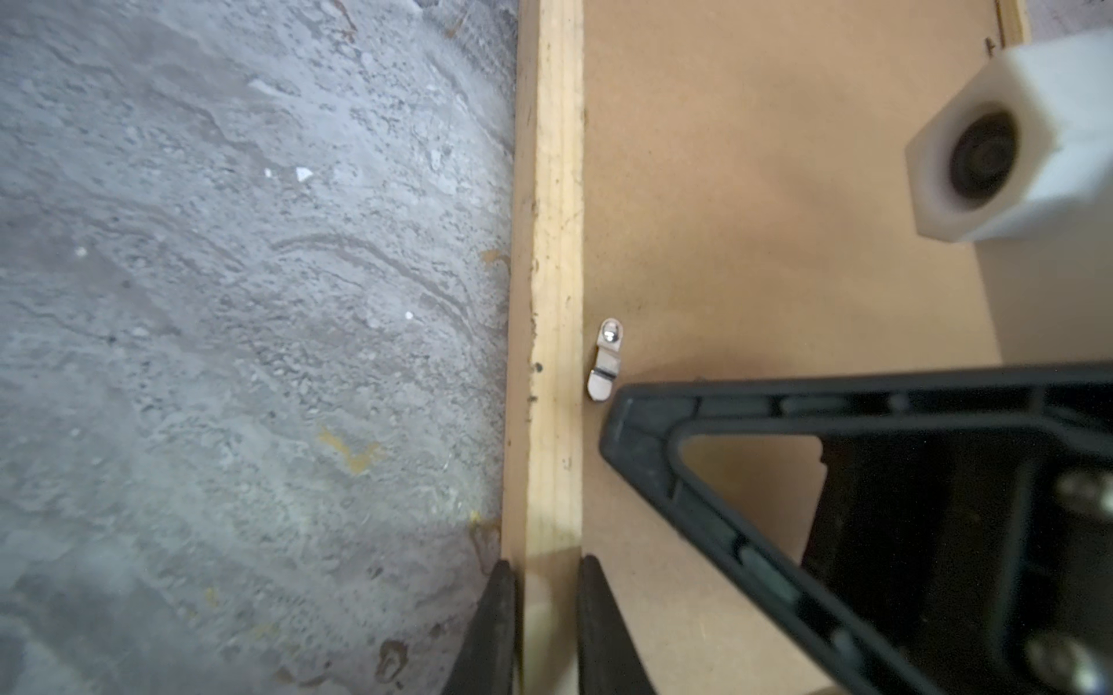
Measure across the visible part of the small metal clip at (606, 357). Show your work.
Physical size ≈ 2.5 cm
Edges: (597, 401), (616, 319)
Size in the image = √((616 − 597)² + (401 − 319)²) = 84 px
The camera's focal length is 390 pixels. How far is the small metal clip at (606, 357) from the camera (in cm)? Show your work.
Depth = focal length × physical size / size in the image = 390 × 2.5 / 84 = 11.6 cm
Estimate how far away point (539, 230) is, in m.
0.100
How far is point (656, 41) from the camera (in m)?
0.138
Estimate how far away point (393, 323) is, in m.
0.104
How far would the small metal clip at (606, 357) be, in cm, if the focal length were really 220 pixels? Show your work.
Depth = focal length × physical size / size in the image = 220 × 2.5 / 84 = 6.5 cm
